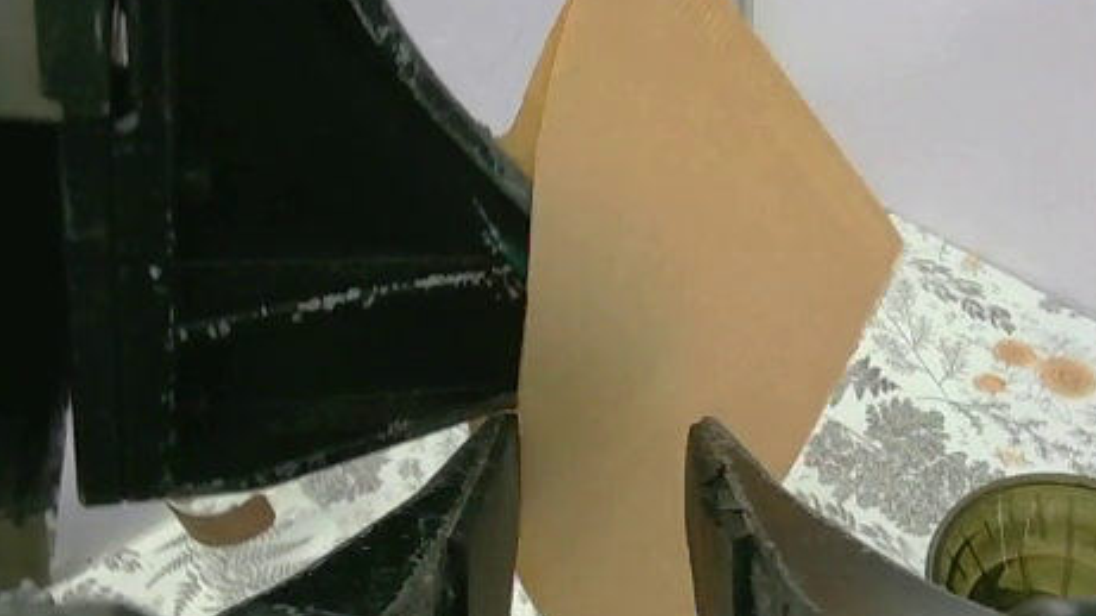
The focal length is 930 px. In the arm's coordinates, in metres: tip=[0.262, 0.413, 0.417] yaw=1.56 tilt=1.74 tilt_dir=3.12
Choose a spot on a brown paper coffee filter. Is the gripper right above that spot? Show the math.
Brown paper coffee filter: pixel (709, 255)
Going straight down, the gripper lands at: (600, 441)
Error right in the picture ≈ 0.019 m
Error up in the picture ≈ 0.019 m
Picture right, in the arm's axes = (cos(yaw), sin(yaw)) = (cos(1.56), sin(1.56)) = (0.011, 1.000)
Picture up, in the arm's axes = (-sin(yaw), cos(yaw)) = (-1.000, 0.011)
Move = error right × picture right + error up × picture up = 0.019 × (0.011, 1.000) + 0.019 × (-1.000, 0.011) = (-0.019, 0.019) m
Goal = tip + move = (0.262, 0.413) + (-0.019, 0.019) = (0.243, 0.432) m
Length of the move = √((-0.019)² + 0.019²) = 0.027 m
Lined up (within 0.02 m)? 0.027 ≥ 0.02, so no
